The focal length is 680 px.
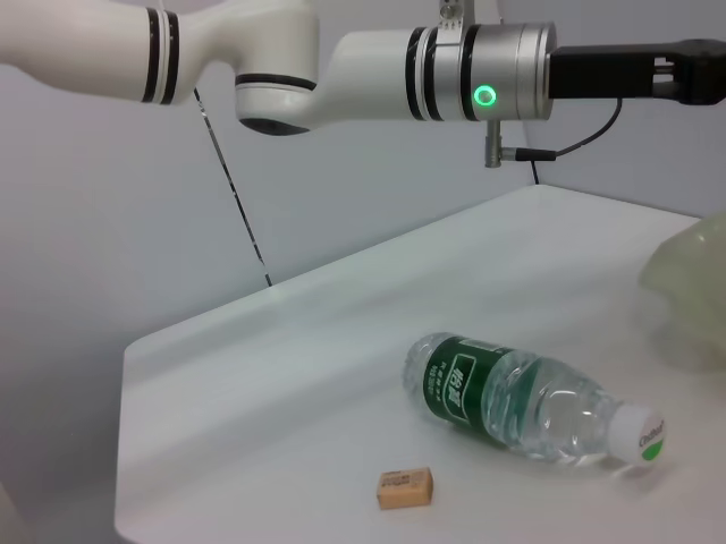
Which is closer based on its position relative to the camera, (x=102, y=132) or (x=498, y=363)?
(x=498, y=363)

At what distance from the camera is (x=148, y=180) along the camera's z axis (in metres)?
0.843

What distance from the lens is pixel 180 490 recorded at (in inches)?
20.41

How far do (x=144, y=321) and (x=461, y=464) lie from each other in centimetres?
56.1

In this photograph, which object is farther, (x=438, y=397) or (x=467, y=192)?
(x=467, y=192)

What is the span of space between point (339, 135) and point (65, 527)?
0.640m

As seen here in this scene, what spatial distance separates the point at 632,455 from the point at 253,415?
329mm

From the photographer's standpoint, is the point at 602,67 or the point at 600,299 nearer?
the point at 602,67

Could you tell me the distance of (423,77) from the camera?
43.1 centimetres

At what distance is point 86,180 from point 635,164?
0.633m

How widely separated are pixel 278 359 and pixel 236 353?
6.9 centimetres

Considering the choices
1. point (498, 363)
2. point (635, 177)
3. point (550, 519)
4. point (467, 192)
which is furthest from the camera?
point (467, 192)

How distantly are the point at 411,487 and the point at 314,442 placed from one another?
125 millimetres

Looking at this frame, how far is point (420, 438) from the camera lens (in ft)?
1.609

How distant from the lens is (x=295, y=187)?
2.943ft

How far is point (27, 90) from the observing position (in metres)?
0.780

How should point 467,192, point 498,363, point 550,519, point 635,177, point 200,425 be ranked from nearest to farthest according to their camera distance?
point 550,519 < point 498,363 < point 200,425 < point 635,177 < point 467,192

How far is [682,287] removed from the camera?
0.500 meters

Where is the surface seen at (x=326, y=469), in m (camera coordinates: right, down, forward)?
(-0.031, 0.139, 0.488)

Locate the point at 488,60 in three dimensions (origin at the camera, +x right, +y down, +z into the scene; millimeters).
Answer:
(71, -130, 420)

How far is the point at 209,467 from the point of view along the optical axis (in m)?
0.536

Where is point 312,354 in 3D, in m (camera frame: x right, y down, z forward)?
(-0.057, 0.079, 0.674)

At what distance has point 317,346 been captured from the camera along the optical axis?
68.7 centimetres
